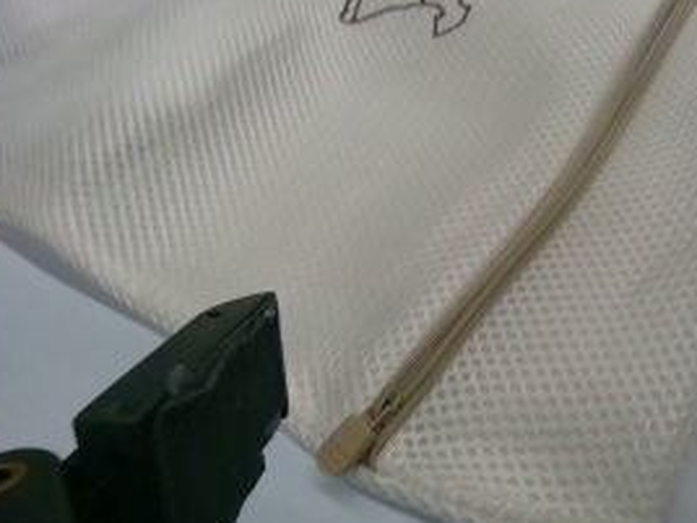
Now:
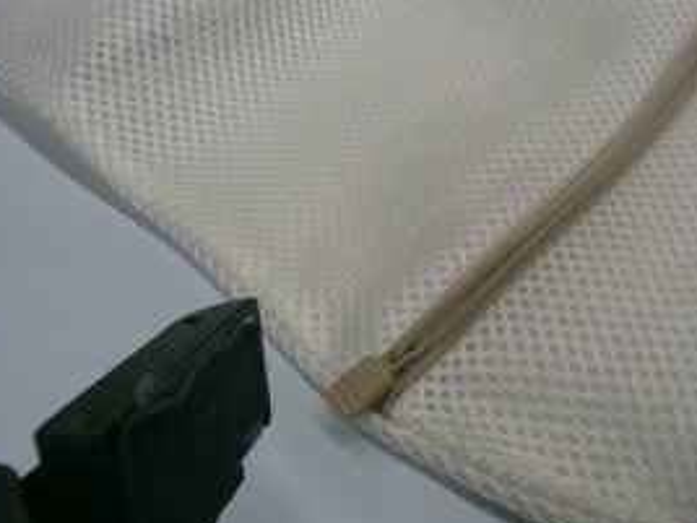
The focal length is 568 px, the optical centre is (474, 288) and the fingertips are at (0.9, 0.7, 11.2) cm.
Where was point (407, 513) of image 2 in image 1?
out of view
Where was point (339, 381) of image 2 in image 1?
[326, 442]
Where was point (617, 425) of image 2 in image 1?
[579, 449]
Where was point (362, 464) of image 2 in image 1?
[356, 515]
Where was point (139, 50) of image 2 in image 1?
[117, 163]
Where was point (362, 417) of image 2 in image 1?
[351, 472]
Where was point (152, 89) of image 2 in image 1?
[132, 196]
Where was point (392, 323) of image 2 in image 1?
[368, 383]
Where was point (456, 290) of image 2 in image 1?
[423, 344]
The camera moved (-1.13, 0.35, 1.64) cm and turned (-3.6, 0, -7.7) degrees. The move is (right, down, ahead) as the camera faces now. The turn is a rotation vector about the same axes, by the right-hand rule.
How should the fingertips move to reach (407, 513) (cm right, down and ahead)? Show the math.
In image 1: out of view, so can't triangulate
Depth ≈ 13.1 cm
Right of the camera = (x - centre x) * depth / focal length = (407 - 474) * 13.1 / 568 = -1.5 cm
Down from the camera = (y - centre y) * depth / focal length = (513 - 288) * 13.1 / 568 = 5.2 cm
Offset = (right, down, depth) - fingertips = (-1.5, 5.2, 13.1) - (0.9, 0.7, 11.2) = (-2.4, 4.5, 1.9) cm
If I closed now, would that point be between the fingertips? no
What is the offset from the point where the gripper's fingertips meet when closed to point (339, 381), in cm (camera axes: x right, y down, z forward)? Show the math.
In image 1: (326, 442)
Lens distortion: small
Without the rotation = (326, 442) rotated by (3.6, 0, 7.7) degrees = (311, 384)
Disparity in x = 311 - 339 = -28 px
Pixels from centre = 311 - 474 = -163 px
Depth = (focal length * move right - pixels from centre * move ahead) / disparity = (568 * (-1.13) - (-163) * 1.64) / (-28) = (-641.84 - (-267.32)) / (-28) = -374.52 / (-28) = 13.4 cm
Right of the camera = (x - centre x) * depth / focal length = (339 - 474) * 13.4 / 568 = -3.2 cm
Down from the camera = (y - centre y) * depth / focal length = (381 - 288) * 13.4 / 568 = 2.2 cm
Offset = (right, down, depth) - fingertips = (-3.2, 2.2, 13.4) - (0.9, 0.7, 11.2) = (-4.1, 1.5, 2.2) cm
If I closed now, would that point be between the fingertips? no
